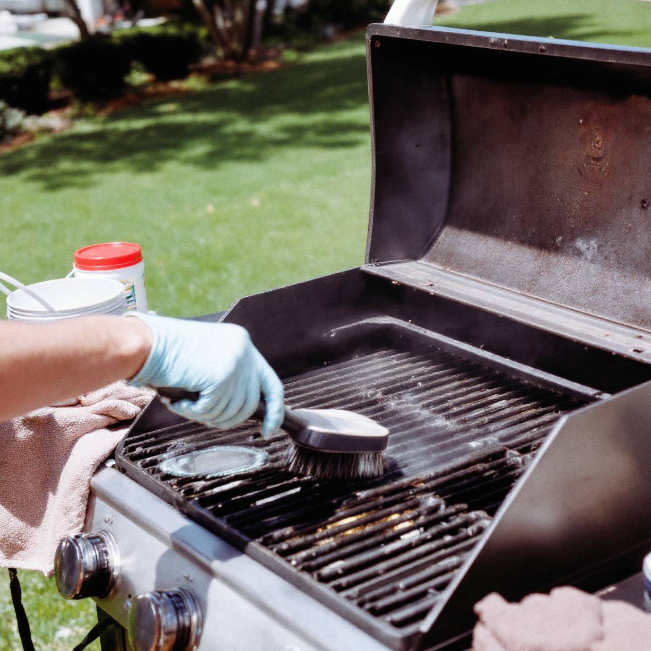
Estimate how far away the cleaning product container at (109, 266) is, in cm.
214.6
